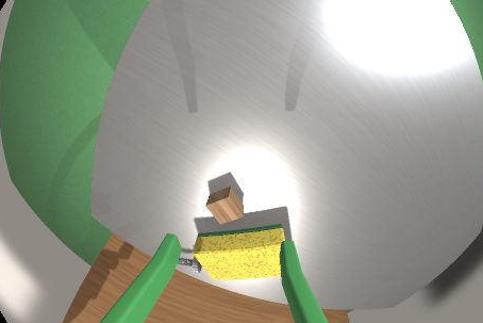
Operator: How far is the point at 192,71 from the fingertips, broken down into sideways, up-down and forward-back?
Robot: left by 3.9 centimeters / up by 11.2 centimeters / forward by 8.1 centimeters
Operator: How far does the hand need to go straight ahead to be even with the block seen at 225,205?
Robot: 6.4 centimeters
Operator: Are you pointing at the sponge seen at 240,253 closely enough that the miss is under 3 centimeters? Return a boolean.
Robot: false
